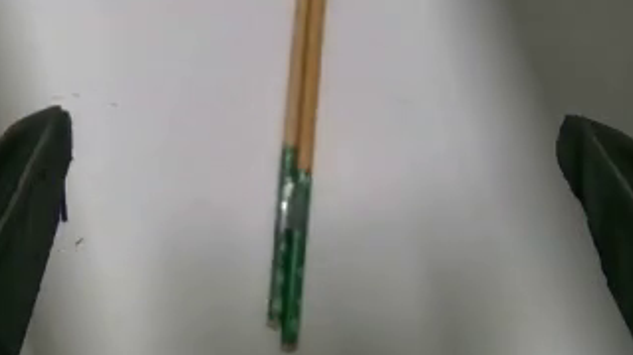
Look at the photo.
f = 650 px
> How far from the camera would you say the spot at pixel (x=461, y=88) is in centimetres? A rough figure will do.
30
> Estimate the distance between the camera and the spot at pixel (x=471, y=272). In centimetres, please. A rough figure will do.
28
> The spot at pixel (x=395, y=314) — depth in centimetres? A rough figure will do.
28
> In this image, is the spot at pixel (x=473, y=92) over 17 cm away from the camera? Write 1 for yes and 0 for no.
1
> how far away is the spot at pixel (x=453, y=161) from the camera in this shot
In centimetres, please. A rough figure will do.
29
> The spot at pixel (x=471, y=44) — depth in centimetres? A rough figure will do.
30
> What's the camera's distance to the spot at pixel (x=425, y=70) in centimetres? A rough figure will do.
29
